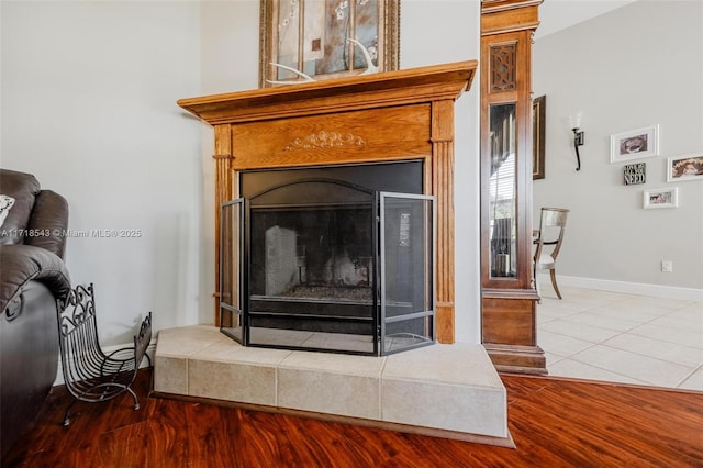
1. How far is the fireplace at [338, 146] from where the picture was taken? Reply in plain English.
The fireplace at [338, 146] has a depth from the camera of 6.5 feet.
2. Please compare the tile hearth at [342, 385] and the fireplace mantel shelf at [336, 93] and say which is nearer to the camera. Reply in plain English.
In the depth comparison of the tile hearth at [342, 385] and the fireplace mantel shelf at [336, 93], the closer one is the tile hearth.
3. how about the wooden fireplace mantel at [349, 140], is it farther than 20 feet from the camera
no
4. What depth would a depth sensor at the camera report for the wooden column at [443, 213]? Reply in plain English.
Seen from the camera, the wooden column at [443, 213] lies at a depth of 6.1 feet.
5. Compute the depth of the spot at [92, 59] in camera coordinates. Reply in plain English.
Measured from the camera, the spot at [92, 59] is 6.6 feet away.
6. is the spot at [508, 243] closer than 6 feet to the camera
no
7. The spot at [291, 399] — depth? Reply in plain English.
The spot at [291, 399] has a depth from the camera of 5.4 feet.
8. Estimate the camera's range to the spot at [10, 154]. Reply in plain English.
The estimated depth of the spot at [10, 154] from the camera is 6.2 feet.
